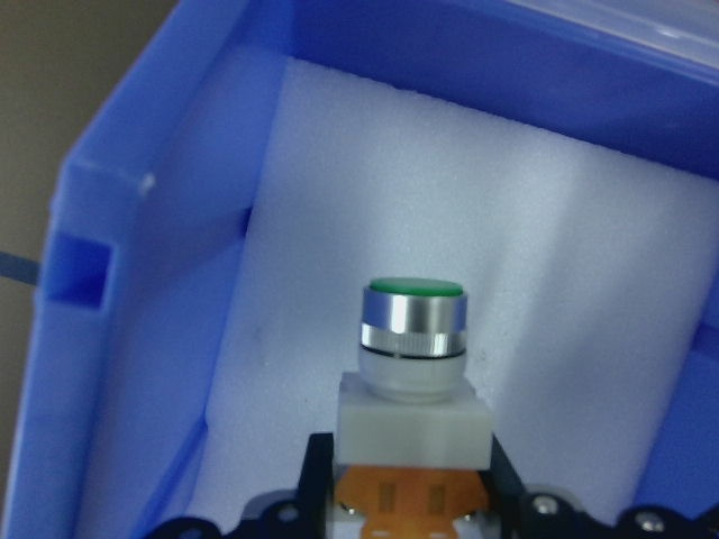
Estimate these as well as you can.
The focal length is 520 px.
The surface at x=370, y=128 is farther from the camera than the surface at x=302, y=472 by 78 mm.
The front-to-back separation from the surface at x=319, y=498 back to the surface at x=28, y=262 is 96 mm.
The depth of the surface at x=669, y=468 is 231 mm.
